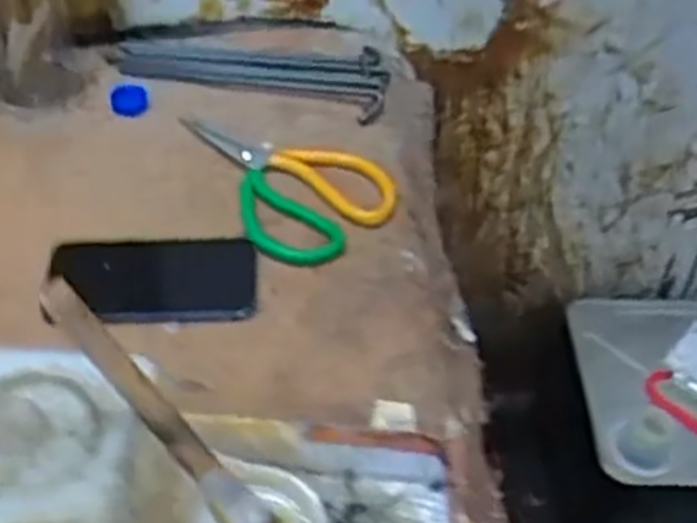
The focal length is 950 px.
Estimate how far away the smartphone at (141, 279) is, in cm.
65.3
